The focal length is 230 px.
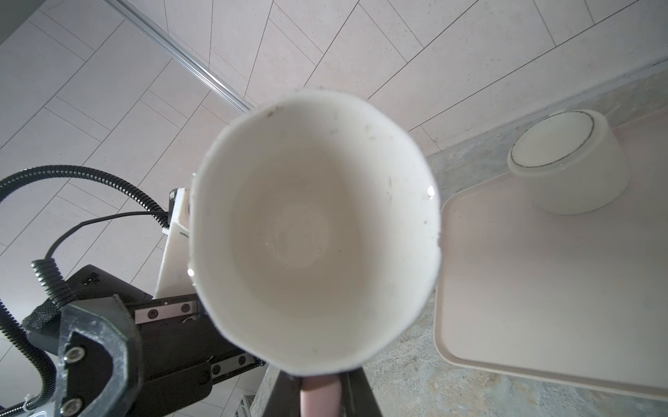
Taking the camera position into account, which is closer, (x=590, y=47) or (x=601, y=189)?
(x=601, y=189)

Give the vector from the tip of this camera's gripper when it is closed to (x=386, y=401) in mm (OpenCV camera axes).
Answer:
(95, 205, 260)

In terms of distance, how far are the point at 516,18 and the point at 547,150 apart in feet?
0.675

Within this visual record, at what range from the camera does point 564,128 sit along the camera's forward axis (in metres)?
0.257

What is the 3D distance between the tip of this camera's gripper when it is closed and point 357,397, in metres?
0.032

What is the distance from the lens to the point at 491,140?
0.452m

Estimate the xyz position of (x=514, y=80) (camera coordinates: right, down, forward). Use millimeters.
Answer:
(318, -218, 389)

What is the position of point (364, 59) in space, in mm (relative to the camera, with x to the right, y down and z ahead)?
(82, -305, 471)

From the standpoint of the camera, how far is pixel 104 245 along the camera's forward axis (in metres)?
0.606

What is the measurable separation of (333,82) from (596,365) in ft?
1.928

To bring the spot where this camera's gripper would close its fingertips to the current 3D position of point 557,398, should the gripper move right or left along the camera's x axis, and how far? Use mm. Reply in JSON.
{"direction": "right", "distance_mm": 221}

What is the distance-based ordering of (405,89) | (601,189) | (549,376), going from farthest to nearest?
(405,89) → (601,189) → (549,376)

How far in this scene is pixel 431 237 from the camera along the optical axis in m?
0.067

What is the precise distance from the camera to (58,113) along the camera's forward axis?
58.3 cm

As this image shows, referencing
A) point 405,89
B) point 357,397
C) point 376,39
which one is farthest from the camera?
point 405,89

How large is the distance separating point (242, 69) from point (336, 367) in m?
0.749

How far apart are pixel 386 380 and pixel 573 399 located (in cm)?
22.2

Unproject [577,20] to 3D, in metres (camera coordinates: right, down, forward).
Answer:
(0.334, -0.247, 0.309)

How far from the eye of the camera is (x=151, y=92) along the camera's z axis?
67.3 cm

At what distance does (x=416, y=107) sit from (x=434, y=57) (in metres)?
0.098

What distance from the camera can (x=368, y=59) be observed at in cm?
46.7

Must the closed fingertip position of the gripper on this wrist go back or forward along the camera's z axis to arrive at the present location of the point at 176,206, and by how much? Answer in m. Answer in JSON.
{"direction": "forward", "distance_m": 0.099}

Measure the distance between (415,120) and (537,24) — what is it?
0.224 m

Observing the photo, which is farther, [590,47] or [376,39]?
[376,39]

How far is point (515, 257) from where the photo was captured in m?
0.310

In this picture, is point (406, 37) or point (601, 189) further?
point (406, 37)

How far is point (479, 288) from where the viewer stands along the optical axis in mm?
326
